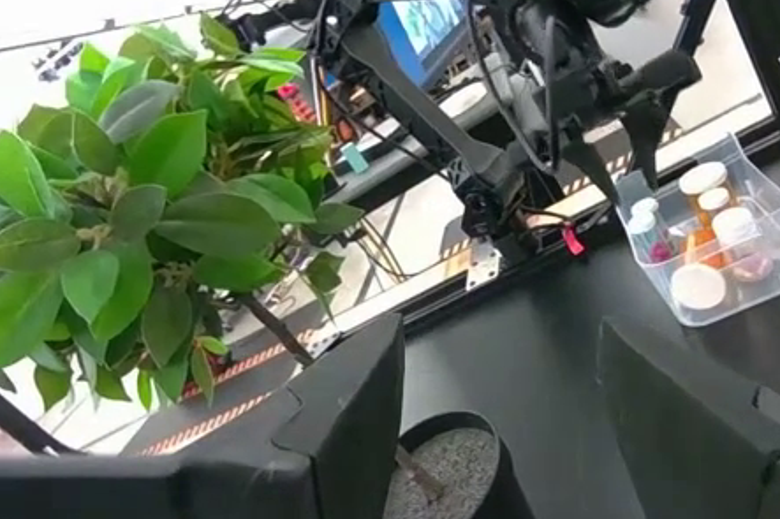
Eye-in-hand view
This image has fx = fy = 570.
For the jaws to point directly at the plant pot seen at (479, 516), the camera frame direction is down.
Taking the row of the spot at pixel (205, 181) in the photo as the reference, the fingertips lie below it.
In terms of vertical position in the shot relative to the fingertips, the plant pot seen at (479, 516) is further down.
